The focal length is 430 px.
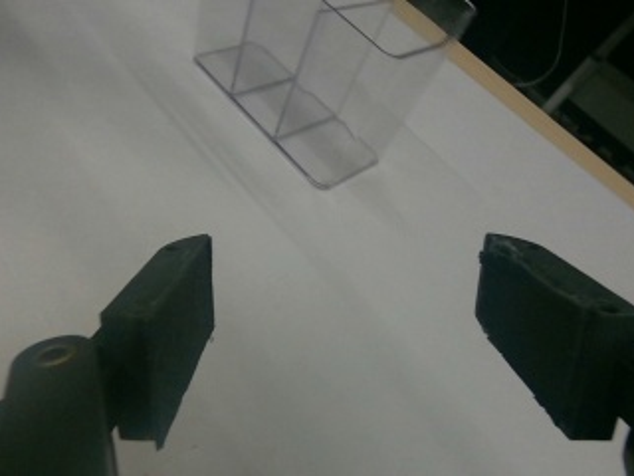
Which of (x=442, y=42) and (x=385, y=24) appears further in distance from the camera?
(x=385, y=24)

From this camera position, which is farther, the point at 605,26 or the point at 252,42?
the point at 605,26

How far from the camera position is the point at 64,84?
8.88 inches

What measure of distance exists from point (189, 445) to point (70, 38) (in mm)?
236

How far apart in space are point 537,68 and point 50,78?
1571mm

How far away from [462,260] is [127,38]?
24.5cm

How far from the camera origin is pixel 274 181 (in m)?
0.233

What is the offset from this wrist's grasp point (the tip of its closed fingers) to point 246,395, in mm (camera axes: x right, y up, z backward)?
(-33, -53, -54)

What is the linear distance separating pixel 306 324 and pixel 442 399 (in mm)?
70

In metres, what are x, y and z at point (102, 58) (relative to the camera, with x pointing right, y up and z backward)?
(-0.126, 0.105, -0.247)

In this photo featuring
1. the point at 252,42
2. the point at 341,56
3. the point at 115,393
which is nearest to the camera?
the point at 115,393

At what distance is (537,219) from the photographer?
0.295m

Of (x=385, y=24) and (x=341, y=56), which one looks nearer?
(x=341, y=56)

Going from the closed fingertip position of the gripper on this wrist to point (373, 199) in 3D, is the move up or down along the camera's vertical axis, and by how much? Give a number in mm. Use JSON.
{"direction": "up", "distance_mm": 31}

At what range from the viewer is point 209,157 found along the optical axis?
230 millimetres

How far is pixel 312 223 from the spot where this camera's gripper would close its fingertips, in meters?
0.114

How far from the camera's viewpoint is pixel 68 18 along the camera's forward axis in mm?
256

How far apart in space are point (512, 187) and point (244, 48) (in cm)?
20.3

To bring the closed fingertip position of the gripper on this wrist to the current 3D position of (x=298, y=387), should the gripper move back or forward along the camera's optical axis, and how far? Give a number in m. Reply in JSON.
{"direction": "forward", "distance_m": 0.063}

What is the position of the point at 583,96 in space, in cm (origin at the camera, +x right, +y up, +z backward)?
(82.5, 43.9, -134.7)

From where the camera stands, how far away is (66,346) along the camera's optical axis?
0.209 ft

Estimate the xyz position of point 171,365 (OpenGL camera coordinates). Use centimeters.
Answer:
(-2.5, -2.2, -7.4)

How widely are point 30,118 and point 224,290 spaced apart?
0.131 metres

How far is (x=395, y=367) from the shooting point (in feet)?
0.639

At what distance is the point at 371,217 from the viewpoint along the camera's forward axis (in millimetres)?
243

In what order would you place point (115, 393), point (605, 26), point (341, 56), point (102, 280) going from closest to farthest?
1. point (115, 393)
2. point (102, 280)
3. point (341, 56)
4. point (605, 26)

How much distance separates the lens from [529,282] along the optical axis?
8.2 centimetres
